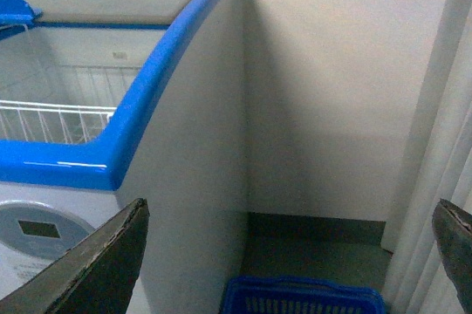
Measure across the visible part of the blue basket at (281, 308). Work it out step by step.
Physical size ~ 31.9 cm
Edges: (223, 307), (383, 307)
Size in pixels = 383 - 223 = 160 px
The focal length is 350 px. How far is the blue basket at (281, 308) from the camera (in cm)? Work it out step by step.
Depth = focal length * physical size / size in pixels = 350 * 31.9 / 160 = 69.8 cm
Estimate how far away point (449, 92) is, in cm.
60.2
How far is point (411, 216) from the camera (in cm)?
74.4
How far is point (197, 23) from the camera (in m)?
0.446
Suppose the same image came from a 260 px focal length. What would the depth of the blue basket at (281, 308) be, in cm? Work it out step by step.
Depth = focal length * physical size / size in pixels = 260 * 31.9 / 160 = 51.8 cm
